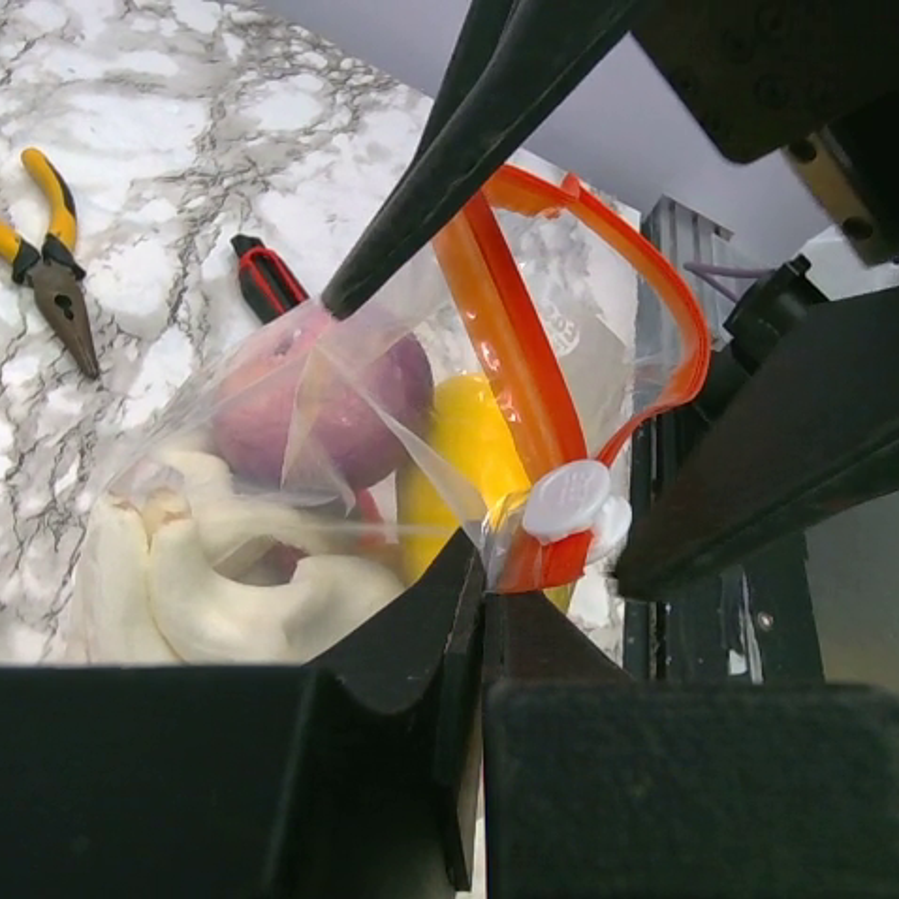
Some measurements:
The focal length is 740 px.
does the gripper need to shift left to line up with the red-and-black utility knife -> yes
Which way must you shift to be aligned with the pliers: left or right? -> left
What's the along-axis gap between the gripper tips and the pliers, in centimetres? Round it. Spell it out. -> twenty-four centimetres
